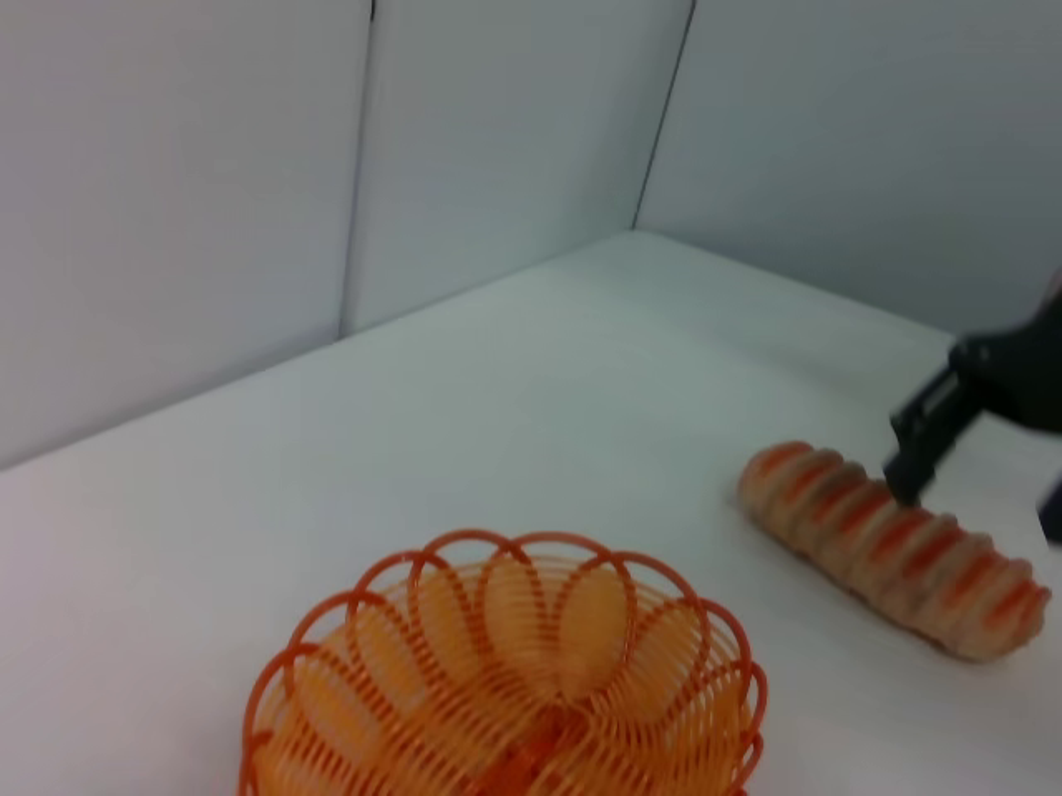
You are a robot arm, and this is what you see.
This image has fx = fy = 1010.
The basket or the bread: which one is nearer the camera?
That's the basket.
How broad is the bread in inches?
Around 1.8 inches, I'd say.
